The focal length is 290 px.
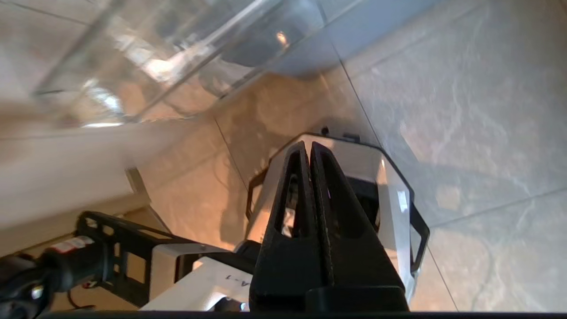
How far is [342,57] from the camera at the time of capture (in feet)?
3.009

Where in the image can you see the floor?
(295, 109)
